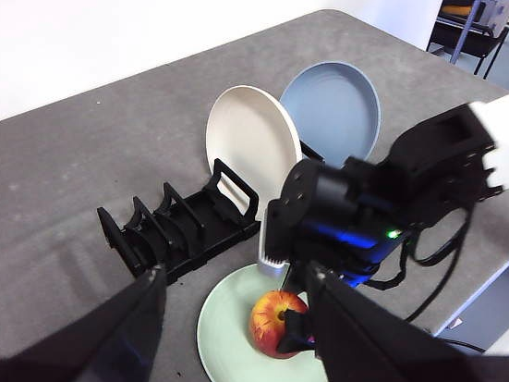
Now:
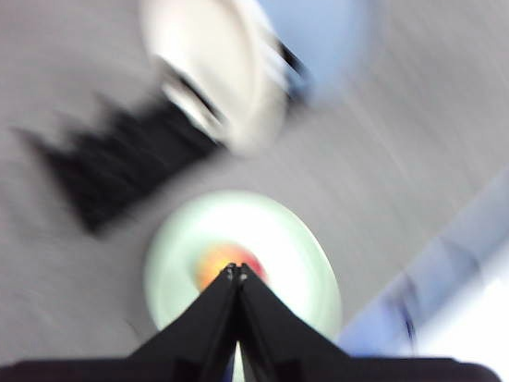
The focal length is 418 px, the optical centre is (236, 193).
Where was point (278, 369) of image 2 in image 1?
on the gripper
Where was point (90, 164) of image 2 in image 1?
[149, 236]
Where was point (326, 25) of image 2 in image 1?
[339, 126]
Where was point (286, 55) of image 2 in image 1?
[310, 153]
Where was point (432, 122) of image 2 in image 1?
hidden
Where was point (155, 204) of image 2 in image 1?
[201, 271]
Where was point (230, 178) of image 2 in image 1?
hidden
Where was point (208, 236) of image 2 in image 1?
[248, 296]
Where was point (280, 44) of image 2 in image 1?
[304, 146]
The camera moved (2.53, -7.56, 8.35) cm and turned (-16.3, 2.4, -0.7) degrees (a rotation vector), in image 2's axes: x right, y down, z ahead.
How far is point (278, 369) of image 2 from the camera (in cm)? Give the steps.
In image 1: it moves with the camera, so can't triangulate
Depth ≈ 7.2 cm
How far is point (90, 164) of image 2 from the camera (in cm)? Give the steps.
In image 1: (149, 236)
Lens distortion: small
With the camera's turn undone = (149, 236) rotated by (16.3, -2.4, 0.7) degrees = (130, 115)
Parallax in y = 115 - 164 = -49 px
Pixels from centre = 115 - 193 = -78 px
Depth = (focal length * move down - pixels from centre * move ahead) / parallax = (418 * (-7.56) - (-78) * 8.35) / (-49) = (-3160.08 - (-651.3)) / (-49) = -2508.78 / (-49) = 51.2 cm
